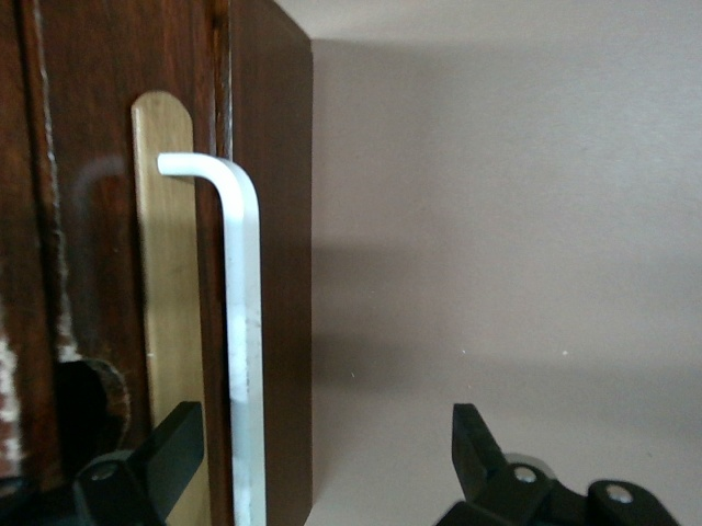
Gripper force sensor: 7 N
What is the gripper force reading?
The gripper force reading is 7 N.
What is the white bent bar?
The white bent bar is a handle.
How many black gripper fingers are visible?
Two black gripper fingers are visible.
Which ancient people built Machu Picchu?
The Inca built Machu Picchu.
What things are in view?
Dark wooden panels, light wooden strip, white handle, pale wall, black gripper
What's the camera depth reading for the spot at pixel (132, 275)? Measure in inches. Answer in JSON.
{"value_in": 5.3}
